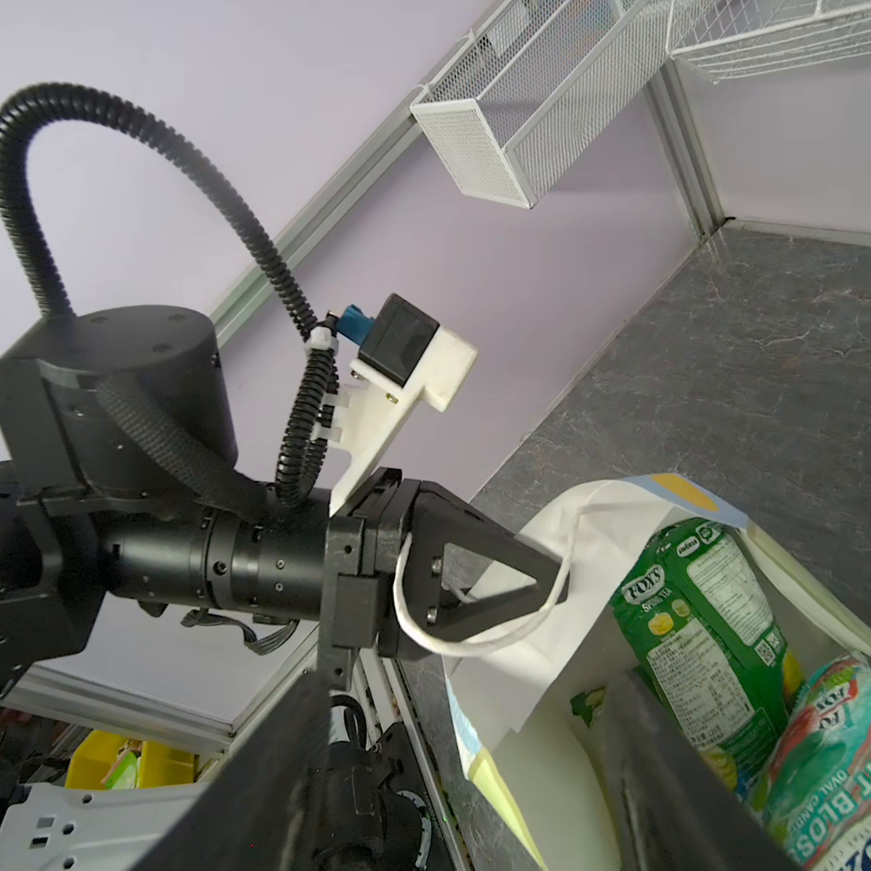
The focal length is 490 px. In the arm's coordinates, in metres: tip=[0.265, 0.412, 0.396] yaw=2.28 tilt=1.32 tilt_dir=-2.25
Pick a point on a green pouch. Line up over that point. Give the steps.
Green pouch: pixel (710, 602)
Where the gripper would land: below the picture
Gap right in the picture ≈ 0.021 m
Gap up in the picture ≈ 0.100 m
Picture right, in the arm's axes = (cos(yaw), sin(yaw)) = (cos(2.28), sin(2.28)) = (-0.651, 0.759)
Picture up, in the arm's axes = (-sin(yaw), cos(yaw)) = (-0.759, -0.651)
Move = gap right × picture right + gap up × picture up = 0.021 × (-0.651, 0.759) + 0.100 × (-0.759, -0.651) = (-0.090, -0.049) m
Target = tip + move = (0.265, 0.412) + (-0.090, -0.049) = (0.175, 0.363) m
Length of the move = √((-0.090)² + (-0.049)²) = 0.102 m
Lined up before the move (within 0.02 m)? 0.102 ≥ 0.02, so no
